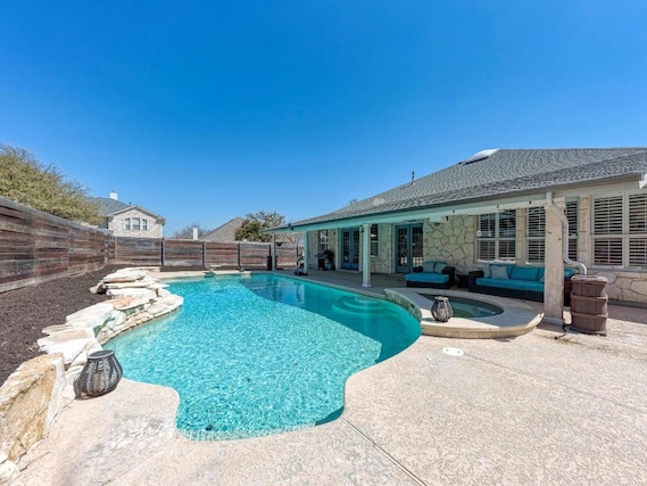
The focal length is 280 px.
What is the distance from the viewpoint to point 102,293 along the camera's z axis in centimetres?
789

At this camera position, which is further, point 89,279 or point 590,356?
point 89,279

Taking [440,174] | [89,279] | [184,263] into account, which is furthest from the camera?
[184,263]

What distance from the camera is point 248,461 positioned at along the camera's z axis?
195 centimetres

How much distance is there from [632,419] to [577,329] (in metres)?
3.01

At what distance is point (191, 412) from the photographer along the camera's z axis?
3.52 metres

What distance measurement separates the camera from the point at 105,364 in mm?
2969

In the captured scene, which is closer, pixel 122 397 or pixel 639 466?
pixel 639 466

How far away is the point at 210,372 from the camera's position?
456cm

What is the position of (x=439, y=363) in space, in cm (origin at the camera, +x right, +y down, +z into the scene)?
(152, 157, 357)

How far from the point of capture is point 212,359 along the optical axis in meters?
5.07

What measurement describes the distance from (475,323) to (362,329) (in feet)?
8.05

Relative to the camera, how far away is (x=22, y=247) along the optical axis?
5292mm

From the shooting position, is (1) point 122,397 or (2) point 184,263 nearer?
(1) point 122,397

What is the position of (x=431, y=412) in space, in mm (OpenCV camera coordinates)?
(991, 1539, 2495)

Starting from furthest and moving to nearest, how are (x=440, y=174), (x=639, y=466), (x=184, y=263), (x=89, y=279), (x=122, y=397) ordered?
(x=184, y=263) → (x=440, y=174) → (x=89, y=279) → (x=122, y=397) → (x=639, y=466)

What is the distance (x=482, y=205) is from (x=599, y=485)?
5233 mm

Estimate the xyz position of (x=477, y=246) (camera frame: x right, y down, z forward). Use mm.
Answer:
(5539, 125, 9779)

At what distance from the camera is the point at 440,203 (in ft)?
22.6

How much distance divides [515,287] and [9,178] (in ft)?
78.2

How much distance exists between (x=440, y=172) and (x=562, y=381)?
41.2 ft

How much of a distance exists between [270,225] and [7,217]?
2717 cm

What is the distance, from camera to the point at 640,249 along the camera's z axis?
21.5 feet
